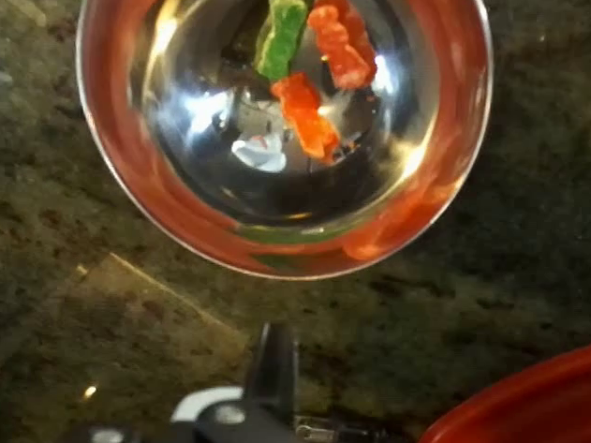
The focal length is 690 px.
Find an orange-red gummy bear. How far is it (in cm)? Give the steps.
Location: (293, 90)
Edge pixels: (286, 77), (328, 160)
Span in pixels = √((328 - 286)² + (160 - 77)²) = 93 px
Actual span ≈ 3.4 cm
Depth = focal length · actual span / span in pixels = 690 · 3.4 / 93 = 25.2 cm
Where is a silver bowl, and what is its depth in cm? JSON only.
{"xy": [289, 216], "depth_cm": 26.7}
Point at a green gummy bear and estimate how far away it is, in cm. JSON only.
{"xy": [277, 46], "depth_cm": 24.5}
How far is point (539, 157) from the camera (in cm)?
26.5
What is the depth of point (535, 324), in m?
0.296
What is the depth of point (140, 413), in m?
0.336
